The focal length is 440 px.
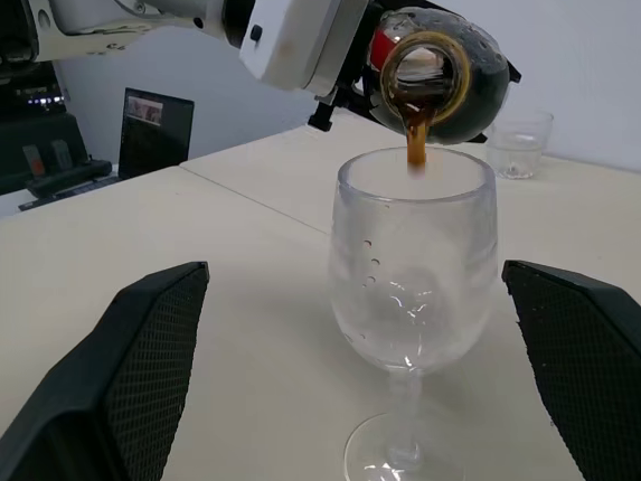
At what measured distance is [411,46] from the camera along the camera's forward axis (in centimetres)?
14.5

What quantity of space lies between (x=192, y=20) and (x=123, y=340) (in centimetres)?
19.5

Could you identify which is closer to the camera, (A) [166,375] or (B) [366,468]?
(A) [166,375]

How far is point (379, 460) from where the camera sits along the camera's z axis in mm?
249

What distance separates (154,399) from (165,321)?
0.041ft

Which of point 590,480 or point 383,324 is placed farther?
point 383,324

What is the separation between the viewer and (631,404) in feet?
0.21

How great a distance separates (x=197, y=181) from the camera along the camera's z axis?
634mm

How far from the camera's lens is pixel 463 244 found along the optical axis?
160 mm

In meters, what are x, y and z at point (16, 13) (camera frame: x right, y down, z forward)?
(-0.145, -0.108, 0.205)

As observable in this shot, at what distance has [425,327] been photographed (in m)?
0.17

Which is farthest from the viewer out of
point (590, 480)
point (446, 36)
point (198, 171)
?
point (198, 171)

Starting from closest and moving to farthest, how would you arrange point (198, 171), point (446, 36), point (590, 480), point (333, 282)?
point (590, 480) < point (446, 36) < point (333, 282) < point (198, 171)

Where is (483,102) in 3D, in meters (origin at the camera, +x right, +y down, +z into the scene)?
(0.061, -0.051, 0.165)

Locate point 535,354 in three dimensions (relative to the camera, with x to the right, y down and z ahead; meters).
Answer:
(0.044, 0.023, 0.091)

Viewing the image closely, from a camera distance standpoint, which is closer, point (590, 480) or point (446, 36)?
point (590, 480)

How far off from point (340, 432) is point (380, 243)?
15.6cm

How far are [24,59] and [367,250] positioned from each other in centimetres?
19.9

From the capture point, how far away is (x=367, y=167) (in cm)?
18.2

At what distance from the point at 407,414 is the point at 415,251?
10.8 centimetres

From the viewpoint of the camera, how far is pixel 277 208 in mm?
536

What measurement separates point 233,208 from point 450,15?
416 mm

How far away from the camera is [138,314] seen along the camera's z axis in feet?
0.23
